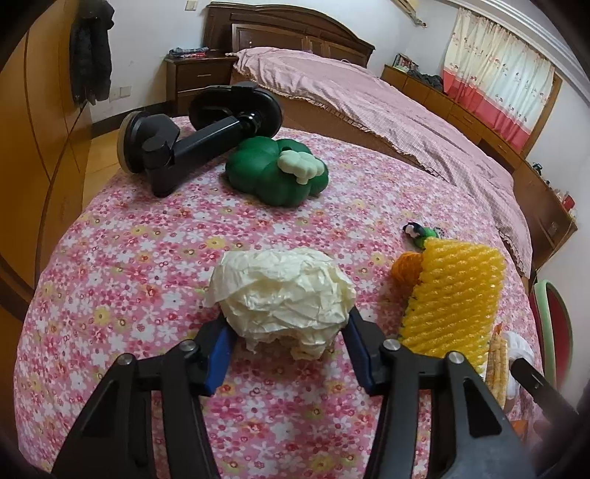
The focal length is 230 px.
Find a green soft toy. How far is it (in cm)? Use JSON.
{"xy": [273, 173], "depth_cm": 17.2}
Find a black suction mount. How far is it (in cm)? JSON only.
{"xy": [192, 136], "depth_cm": 16.1}
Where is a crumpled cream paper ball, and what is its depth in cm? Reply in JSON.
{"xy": [284, 291], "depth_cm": 9.1}
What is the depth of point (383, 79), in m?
2.477
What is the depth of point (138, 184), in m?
0.166
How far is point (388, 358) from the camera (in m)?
0.071
